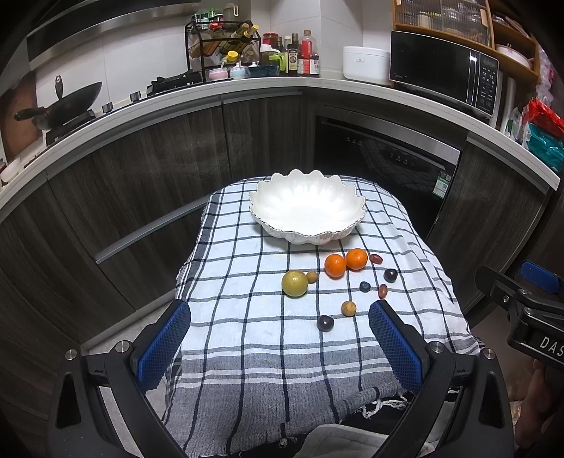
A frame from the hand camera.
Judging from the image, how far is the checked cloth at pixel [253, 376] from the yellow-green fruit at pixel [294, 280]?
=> Around 17.5 cm
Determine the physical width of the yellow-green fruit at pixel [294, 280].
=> Around 4.6 cm
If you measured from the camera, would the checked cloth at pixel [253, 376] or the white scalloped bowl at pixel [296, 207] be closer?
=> The checked cloth
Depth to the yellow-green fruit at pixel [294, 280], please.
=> Around 36.8 cm
